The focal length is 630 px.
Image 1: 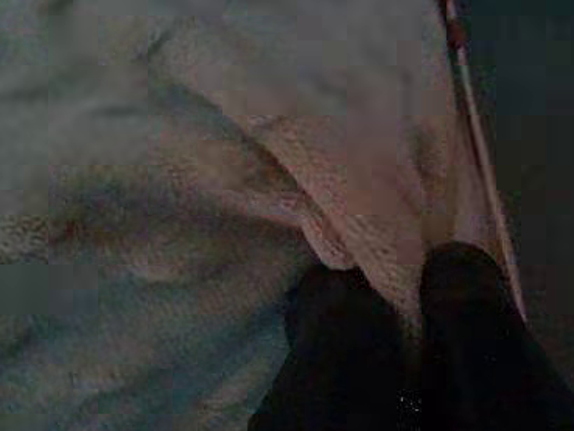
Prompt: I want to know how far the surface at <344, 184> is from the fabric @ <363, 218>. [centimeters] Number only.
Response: 0.5

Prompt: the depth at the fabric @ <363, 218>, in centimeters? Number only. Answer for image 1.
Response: 7.9

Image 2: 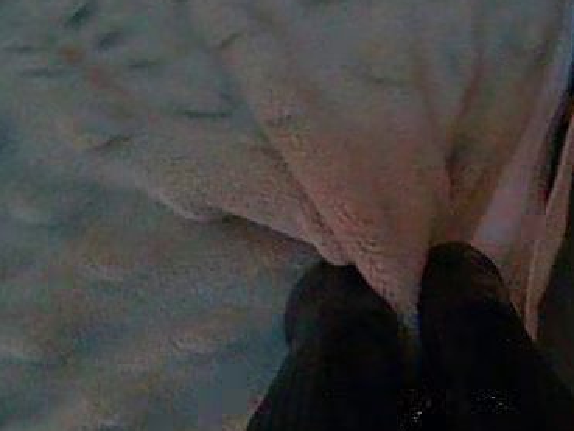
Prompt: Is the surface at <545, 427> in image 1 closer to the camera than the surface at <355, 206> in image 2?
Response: yep

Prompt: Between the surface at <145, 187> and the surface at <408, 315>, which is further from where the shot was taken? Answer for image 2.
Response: surface at <145, 187>

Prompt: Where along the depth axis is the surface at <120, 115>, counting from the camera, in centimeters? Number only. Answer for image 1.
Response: 9.3

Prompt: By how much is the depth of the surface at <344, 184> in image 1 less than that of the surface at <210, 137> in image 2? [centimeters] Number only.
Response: 2.2

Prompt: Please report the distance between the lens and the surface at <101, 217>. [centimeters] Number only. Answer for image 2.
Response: 10.7

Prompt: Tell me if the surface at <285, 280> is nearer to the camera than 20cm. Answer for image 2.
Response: yep

